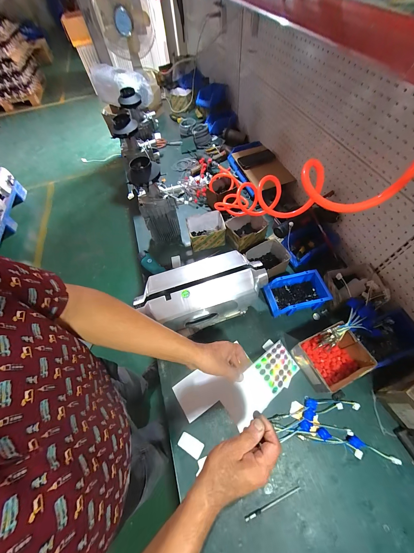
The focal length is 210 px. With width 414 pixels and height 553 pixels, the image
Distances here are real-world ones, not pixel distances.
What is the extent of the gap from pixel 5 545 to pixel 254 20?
156.2 cm

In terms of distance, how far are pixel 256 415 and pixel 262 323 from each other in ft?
1.25

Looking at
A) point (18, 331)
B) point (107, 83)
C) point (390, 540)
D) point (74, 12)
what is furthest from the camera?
point (74, 12)

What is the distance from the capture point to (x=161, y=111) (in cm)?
146.7

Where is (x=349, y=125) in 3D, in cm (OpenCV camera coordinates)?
(43.1, -45.6, 63.7)

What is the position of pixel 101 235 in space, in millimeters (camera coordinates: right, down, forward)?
(-955, -375, 1907)

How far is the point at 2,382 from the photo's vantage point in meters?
0.18

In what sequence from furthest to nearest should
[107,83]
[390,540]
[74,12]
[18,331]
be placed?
1. [74,12]
2. [107,83]
3. [390,540]
4. [18,331]

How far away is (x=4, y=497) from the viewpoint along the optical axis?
14.8 cm

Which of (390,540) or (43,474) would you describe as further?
(390,540)

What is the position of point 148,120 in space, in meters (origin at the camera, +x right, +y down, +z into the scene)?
(-0.291, -0.768, 1.038)

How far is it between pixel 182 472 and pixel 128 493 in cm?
15.8

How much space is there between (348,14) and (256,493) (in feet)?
2.88

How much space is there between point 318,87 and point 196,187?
585 millimetres

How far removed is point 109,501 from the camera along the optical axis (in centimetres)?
24.8

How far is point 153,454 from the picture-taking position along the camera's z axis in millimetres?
599

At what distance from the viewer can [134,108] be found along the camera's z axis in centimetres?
96.9

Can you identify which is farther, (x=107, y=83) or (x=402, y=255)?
(x=107, y=83)

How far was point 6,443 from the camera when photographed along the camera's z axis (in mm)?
165

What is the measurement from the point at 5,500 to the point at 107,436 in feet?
0.52

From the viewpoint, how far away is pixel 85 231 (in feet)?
6.39

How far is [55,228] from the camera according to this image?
2007 mm

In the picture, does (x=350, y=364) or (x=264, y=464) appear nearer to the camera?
(x=264, y=464)
